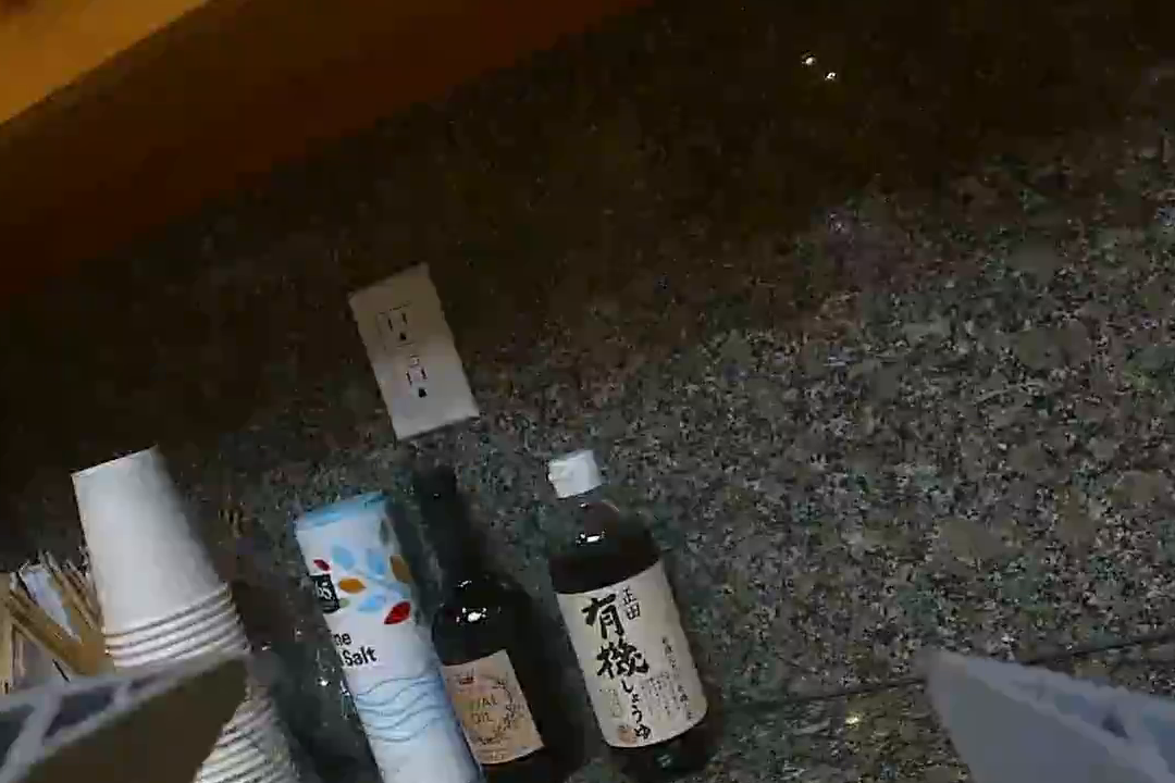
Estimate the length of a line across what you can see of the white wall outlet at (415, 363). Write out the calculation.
Real size ~ 11.1 cm
Edges: (385, 278), (438, 427)
Size in pixels = sqrt((438 - 385)**2 + (427 - 278)**2) = 158 px
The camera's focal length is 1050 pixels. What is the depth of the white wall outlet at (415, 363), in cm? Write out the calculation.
Distance from the camera = focal length * real size / size in pixels = 1050 * 11.1 / 158 = 73.8 cm
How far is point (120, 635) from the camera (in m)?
0.672
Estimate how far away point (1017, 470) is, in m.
0.610
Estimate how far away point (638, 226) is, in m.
0.664
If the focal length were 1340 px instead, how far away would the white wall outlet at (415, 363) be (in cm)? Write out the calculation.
Distance from the camera = focal length * real size / size in pixels = 1340 * 11.1 / 158 = 94.1 cm
